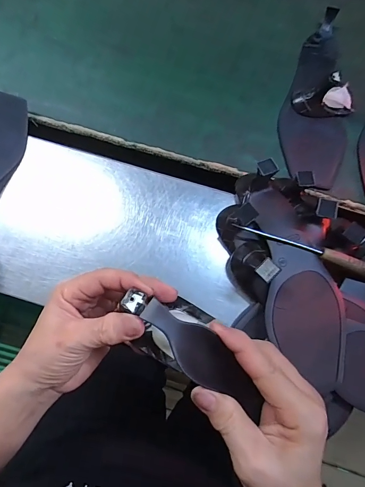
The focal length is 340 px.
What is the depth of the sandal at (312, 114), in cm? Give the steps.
Opposite edges: (334, 6), (306, 173)
Physical size: about 22.2 cm
Apparent size = sqrt((334 - 306)^2 + (173 - 6)^2) = 169 px
Distance = focal length * physical size / apparent size = 340 * 22.2 / 169 = 44.7 cm
